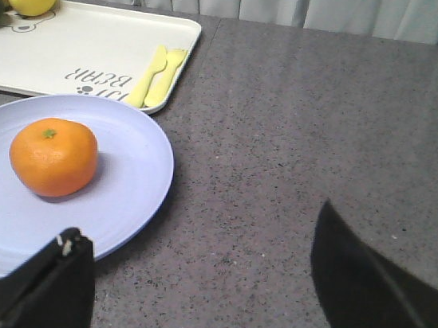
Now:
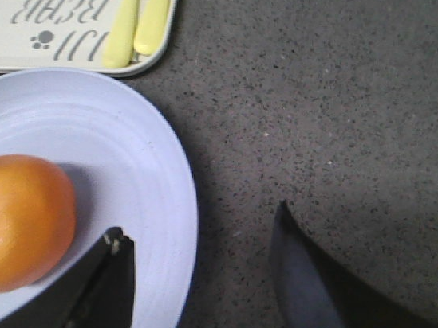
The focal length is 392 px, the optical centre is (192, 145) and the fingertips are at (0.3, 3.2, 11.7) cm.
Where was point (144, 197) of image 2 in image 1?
[137, 172]
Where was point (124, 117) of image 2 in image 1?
[132, 130]
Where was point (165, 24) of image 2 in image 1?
[166, 94]
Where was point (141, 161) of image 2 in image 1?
[139, 155]
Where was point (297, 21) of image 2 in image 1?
[243, 110]
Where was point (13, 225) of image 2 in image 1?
[71, 145]
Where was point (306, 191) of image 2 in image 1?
[236, 186]
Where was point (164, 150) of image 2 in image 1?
[157, 149]
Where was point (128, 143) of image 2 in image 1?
[132, 145]
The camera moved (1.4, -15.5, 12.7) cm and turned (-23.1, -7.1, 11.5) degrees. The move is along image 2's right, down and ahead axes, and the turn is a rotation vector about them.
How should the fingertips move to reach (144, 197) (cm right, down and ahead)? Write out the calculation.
Match in image 1: (137, 172)
Lens distortion: small
Without the rotation = (137, 172) rotated by (23.1, 7.1, -11.5) degrees = (175, 16)
Disparity in y = 16 - 197 = -181 px
Pixels from centre = 16 - 145 = -129 px
Depth = (focal length * move down - pixels from centre * move ahead) / disparity = (392 * (-15.5) - (-129) * 12.7) / (-181) = (-6076 - (-1638.3)) / (-181) = -4437.7 / (-181) = 24.5 cm
Right of the camera = (x - centre x) * depth / focal length = (144 - 192) * 24.5 / 392 = -3.0 cm
Down from the camera = (y - centre y) * depth / focal length = (197 - 145) * 24.5 / 392 = 3.2 cm
From the fingertips = (right, down, depth) - fingertips = (-3.0, 3.2, 24.5) - (0.3, 3.2, 11.7) = (-3.3, 0.0, 12.8) cm
Would the fingertips close on that exact spot? no
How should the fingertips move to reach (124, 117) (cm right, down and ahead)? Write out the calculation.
Match in image 1: (132, 130)
Lens distortion: small
Without the rotation = (132, 130) rotated by (23.1, 7.1, -11.5) degrees = (159, -29)
Disparity in y = -29 - 117 = -146 px
Pixels from centre = -29 - 145 = -174 px
Depth = (focal length * move down - pixels from centre * move ahead) / disparity = (392 * (-15.5) - (-174) * 12.7) / (-146) = (-6076 - (-2209.8)) / (-146) = -3866.2 / (-146) = 26.5 cm
Right of the camera = (x - centre x) * depth / focal length = (124 - 192) * 26.5 / 392 = -4.6 cm
Down from the camera = (y - centre y) * depth / focal length = (117 - 145) * 26.5 / 392 = -1.9 cm
From the fingertips = (right, down, depth) - fingertips = (-4.6, -1.9, 26.5) - (0.3, 3.2, 11.7) = (-4.9, -5.1, 14.8) cm
Would the fingertips close on that exact spot? no
